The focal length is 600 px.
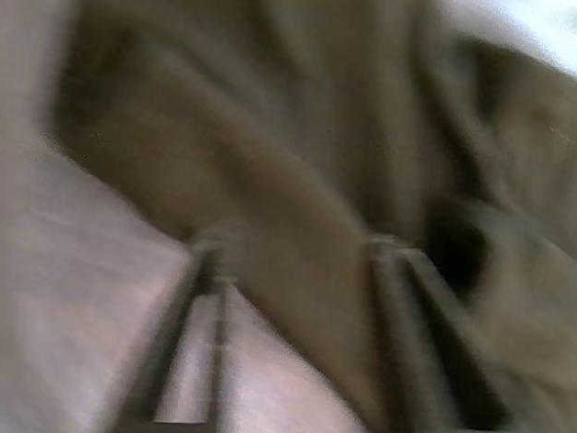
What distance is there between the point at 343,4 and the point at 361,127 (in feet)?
0.130

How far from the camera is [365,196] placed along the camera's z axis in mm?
213

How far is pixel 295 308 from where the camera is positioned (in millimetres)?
190

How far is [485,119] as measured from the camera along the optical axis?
241 mm

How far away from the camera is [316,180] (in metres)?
0.172

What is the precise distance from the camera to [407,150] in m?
0.219

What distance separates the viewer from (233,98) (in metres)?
0.171

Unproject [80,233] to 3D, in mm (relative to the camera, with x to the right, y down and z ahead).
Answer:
(-62, 5, 173)

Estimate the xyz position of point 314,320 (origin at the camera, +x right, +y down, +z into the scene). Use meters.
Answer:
(0.008, 0.034, 0.196)

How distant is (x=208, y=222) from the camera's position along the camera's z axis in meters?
0.171

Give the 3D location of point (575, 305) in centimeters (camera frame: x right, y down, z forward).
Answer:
(12.3, 3.9, 26.4)

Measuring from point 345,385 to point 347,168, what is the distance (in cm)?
7.7

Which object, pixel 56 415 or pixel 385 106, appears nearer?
pixel 56 415

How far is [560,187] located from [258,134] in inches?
7.30

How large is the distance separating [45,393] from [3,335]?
21mm

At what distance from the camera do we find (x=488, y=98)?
243 millimetres

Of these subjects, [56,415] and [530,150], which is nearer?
[56,415]

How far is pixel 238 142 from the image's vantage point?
6.42 inches

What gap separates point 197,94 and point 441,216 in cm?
10.9

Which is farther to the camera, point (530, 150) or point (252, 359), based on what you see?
point (530, 150)

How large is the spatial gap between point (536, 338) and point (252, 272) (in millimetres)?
139
